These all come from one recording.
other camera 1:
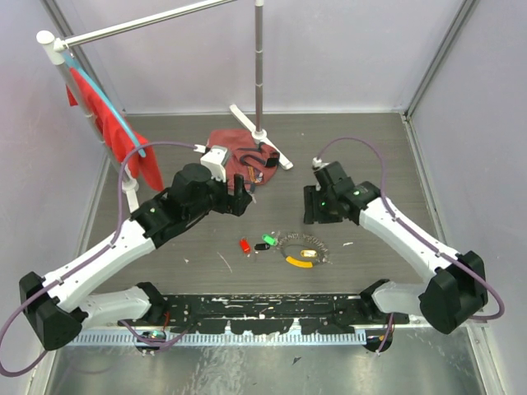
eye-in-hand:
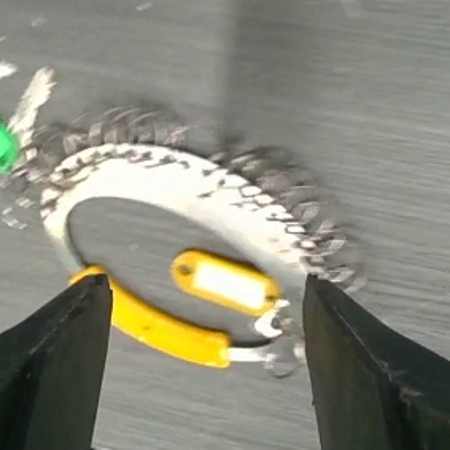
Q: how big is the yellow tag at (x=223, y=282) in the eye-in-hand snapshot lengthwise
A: 50 mm
